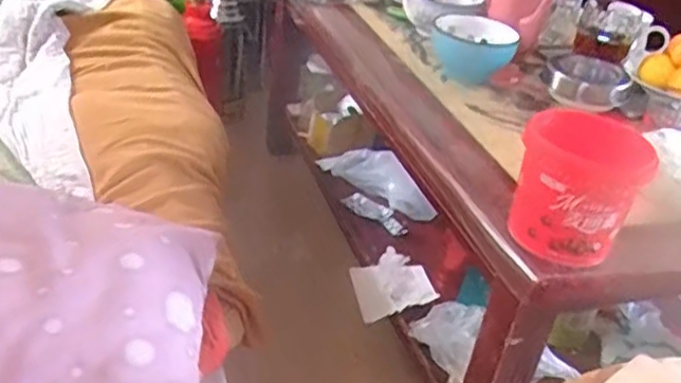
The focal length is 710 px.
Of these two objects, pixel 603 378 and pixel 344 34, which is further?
pixel 344 34

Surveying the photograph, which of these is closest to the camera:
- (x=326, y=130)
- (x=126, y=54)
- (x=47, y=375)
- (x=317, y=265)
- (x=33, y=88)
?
(x=47, y=375)

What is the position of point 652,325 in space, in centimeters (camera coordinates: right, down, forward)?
(51.5, 22.0, 116.2)

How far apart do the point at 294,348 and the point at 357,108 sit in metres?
0.550

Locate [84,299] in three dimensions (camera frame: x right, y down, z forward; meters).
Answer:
(-0.226, 0.095, 0.621)

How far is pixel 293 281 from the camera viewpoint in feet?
4.677

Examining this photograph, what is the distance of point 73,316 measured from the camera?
60.6 cm

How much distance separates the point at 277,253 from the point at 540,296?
0.796 metres

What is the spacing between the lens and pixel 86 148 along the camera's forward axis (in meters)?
0.986

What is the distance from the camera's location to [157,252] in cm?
70.7

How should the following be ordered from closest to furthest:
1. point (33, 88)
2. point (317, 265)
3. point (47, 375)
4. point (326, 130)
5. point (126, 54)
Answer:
point (47, 375) < point (33, 88) < point (126, 54) < point (317, 265) < point (326, 130)

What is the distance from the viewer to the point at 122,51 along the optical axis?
4.104 feet

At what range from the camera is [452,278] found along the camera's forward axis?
52.46 inches

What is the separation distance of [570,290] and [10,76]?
92.8 cm

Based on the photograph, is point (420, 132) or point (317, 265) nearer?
point (420, 132)

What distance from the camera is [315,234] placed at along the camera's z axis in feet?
4.919

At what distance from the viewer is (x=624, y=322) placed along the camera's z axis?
1.201m

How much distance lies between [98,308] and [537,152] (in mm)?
463

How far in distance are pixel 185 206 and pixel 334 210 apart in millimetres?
588

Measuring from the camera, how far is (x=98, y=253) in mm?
682

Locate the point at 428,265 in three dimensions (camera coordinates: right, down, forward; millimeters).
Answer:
(170, 142, 1359)

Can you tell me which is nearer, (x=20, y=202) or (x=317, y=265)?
(x=20, y=202)

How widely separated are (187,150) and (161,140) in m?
0.047
